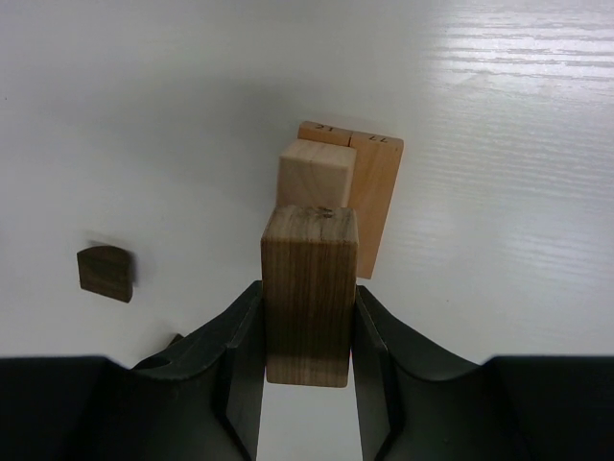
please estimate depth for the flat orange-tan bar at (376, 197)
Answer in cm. Close to 18.4 cm.
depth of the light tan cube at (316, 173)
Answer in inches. About 6.0 in.
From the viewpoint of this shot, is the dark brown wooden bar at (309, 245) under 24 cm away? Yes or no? yes
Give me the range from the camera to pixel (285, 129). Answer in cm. Maybe 19.0 cm.
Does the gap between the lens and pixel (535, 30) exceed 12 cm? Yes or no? yes
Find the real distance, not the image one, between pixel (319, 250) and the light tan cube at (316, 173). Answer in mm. The distance is about 50 mm.
